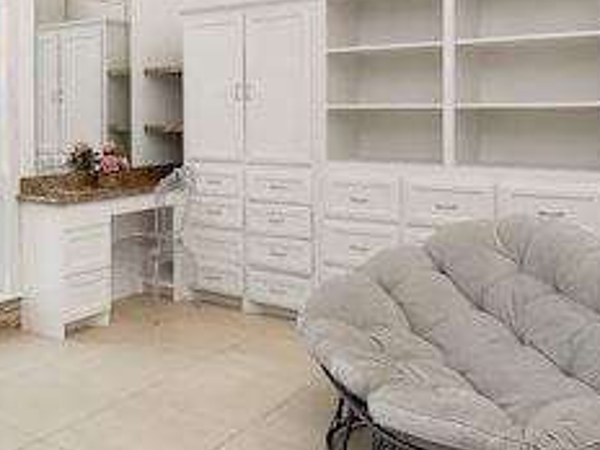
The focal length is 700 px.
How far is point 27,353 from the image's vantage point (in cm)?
380

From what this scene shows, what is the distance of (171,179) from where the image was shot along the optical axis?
4661mm

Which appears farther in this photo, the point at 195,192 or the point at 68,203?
the point at 195,192

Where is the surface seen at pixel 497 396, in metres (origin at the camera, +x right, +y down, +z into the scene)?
(0.60, 0.54, 2.59)

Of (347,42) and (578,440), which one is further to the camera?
(347,42)

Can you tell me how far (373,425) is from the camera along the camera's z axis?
229 cm

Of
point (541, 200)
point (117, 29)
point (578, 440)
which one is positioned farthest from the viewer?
point (117, 29)

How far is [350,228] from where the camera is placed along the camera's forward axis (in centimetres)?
445

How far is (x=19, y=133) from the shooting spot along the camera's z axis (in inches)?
157

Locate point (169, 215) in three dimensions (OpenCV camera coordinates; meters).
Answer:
(-0.96, -0.07, 5.02)

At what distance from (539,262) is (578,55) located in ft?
5.67

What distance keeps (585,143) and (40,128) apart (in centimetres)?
317

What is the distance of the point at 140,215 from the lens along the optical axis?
5.02m

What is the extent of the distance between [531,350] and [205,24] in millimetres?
2912

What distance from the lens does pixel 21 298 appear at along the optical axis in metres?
4.13

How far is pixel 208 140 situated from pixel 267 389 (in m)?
1.87

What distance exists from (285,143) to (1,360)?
2.16 m

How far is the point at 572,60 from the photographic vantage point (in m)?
4.31

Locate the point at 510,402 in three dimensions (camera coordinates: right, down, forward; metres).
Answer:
(0.62, 0.54, 2.52)

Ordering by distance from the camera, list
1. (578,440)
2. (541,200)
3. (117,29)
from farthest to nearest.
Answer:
(117,29), (541,200), (578,440)

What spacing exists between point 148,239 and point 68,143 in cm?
100

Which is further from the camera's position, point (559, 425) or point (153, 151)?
point (153, 151)

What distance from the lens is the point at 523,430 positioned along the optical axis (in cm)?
214
